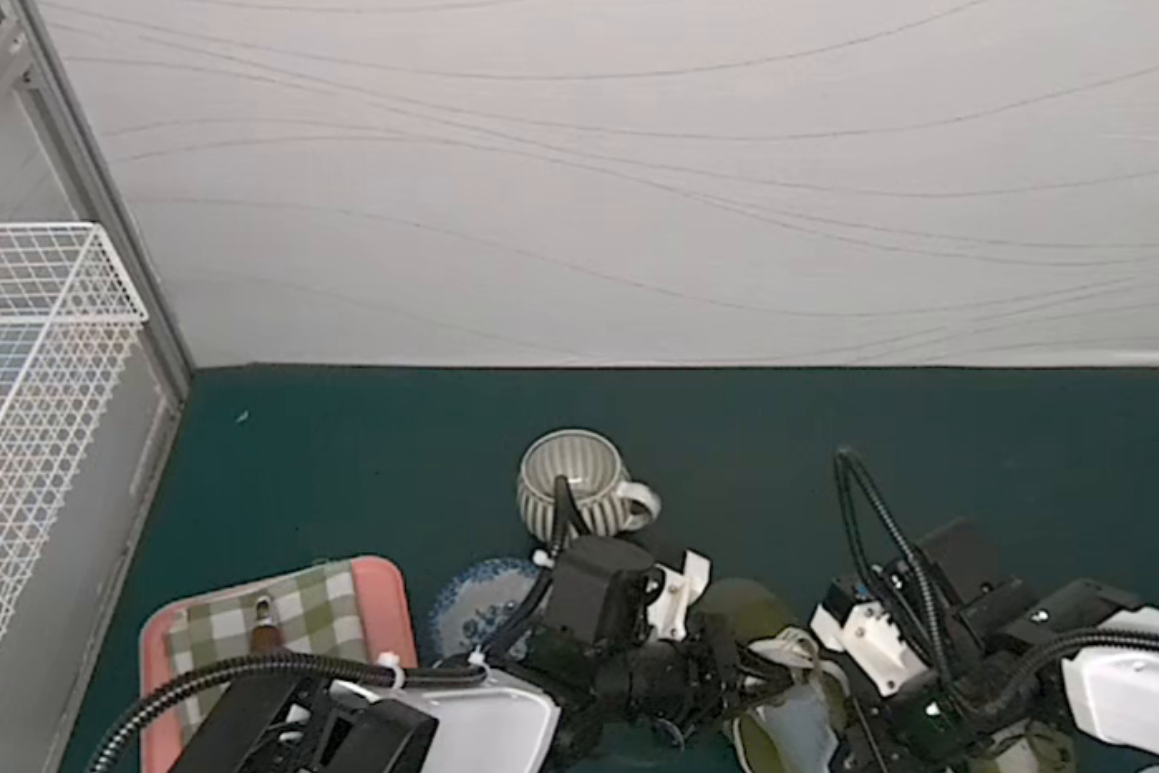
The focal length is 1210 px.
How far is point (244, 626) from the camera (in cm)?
103.3
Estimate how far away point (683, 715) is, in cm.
85.5
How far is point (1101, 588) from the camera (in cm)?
69.0
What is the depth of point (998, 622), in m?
0.73
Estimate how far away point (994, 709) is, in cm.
66.6
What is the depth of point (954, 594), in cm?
72.9
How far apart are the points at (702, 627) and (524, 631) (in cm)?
13.3
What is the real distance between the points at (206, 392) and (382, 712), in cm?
81.8
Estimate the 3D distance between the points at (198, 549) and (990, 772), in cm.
72.1
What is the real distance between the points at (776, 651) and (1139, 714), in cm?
36.6
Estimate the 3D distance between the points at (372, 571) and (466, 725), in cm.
49.3
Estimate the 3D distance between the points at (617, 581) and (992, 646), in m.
0.24
